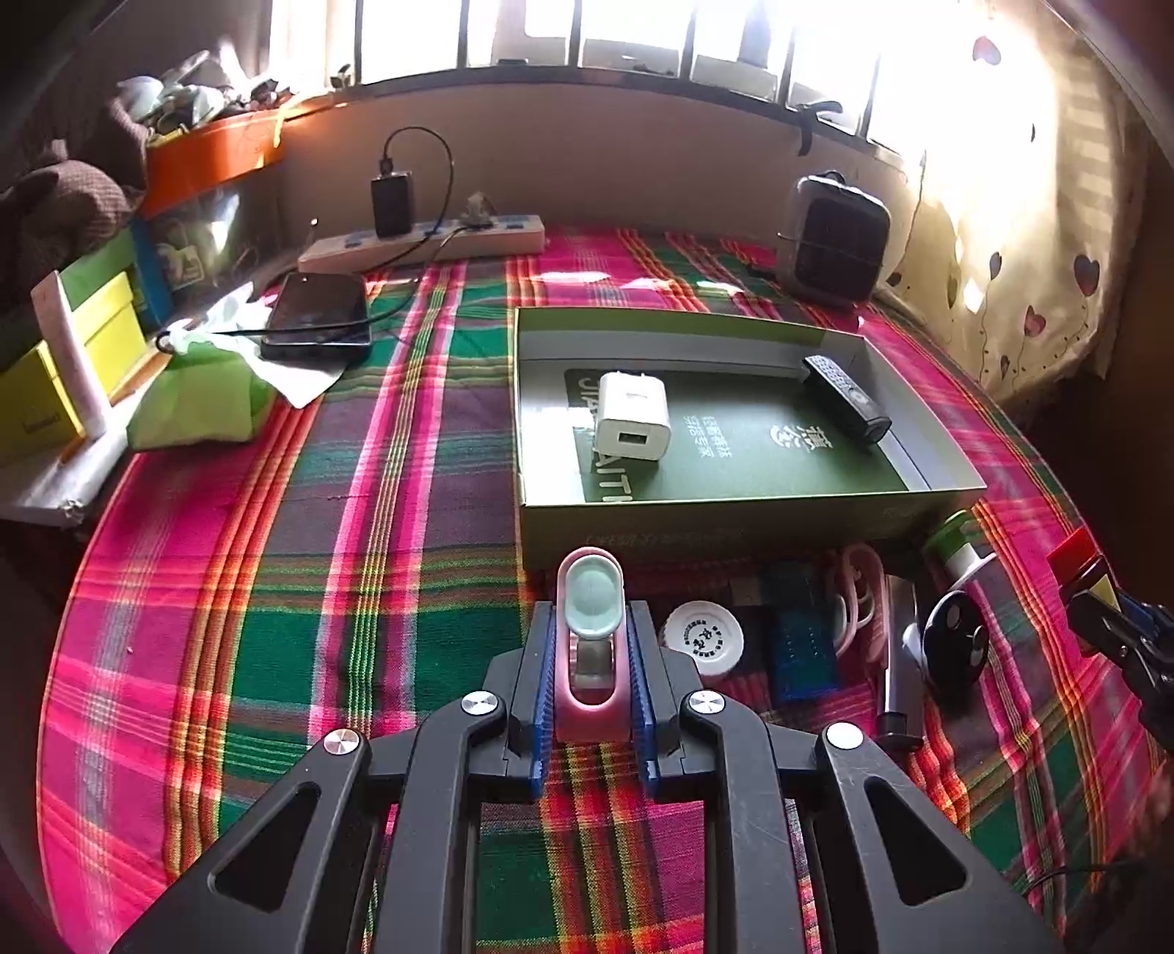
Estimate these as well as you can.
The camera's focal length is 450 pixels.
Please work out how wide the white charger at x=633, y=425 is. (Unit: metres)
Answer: Just about 0.032 metres.
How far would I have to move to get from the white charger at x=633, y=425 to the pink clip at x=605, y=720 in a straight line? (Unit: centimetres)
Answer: roughly 13.1 centimetres
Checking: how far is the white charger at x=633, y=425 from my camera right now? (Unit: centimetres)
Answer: I'd estimate 19.4 centimetres.
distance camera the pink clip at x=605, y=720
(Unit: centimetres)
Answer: Depth: 9.3 centimetres.
